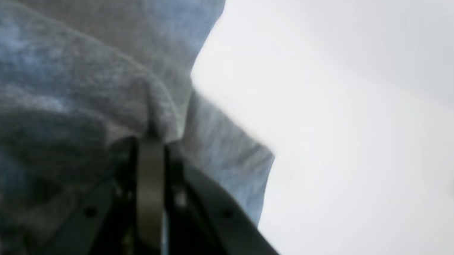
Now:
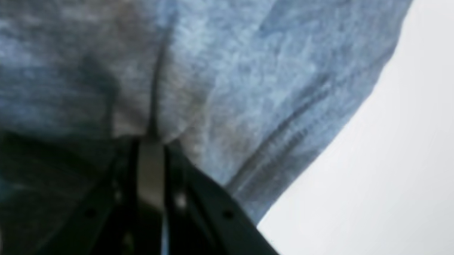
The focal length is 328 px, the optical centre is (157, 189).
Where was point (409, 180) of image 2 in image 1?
out of view
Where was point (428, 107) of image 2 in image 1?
out of view
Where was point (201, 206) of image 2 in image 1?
on the gripper
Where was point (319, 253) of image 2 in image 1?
out of view
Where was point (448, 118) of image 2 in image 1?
out of view
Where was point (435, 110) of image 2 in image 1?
out of view
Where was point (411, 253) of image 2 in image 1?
out of view
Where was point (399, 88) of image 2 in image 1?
out of view
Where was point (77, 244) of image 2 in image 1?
on the gripper
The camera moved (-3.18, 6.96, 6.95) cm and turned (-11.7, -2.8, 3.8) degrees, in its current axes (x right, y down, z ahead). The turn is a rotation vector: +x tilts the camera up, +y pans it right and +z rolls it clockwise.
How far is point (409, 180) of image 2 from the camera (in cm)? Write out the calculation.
Match in image 1: out of view, so can't triangulate
Depth by eye: about 17.3 cm
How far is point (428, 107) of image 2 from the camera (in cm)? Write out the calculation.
Match in image 1: out of view, so can't triangulate
Depth by eye: about 15.4 cm
